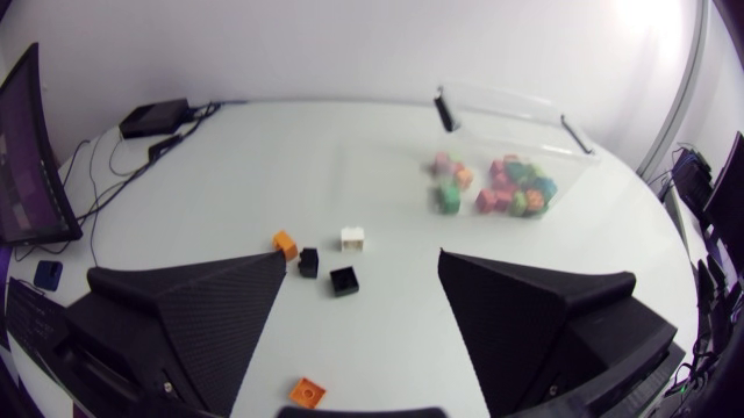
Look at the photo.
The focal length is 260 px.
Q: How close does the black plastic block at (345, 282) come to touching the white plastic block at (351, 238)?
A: 4.0 centimeters
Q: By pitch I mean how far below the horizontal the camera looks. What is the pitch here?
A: 50°
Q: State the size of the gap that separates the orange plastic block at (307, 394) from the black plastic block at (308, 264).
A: 13.8 centimeters
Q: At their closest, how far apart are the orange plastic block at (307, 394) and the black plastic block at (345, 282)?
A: 11.5 centimeters
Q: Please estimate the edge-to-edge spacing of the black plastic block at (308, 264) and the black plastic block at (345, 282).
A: 1.8 centimeters
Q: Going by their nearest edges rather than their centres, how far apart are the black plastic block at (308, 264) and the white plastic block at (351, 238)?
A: 3.8 centimeters
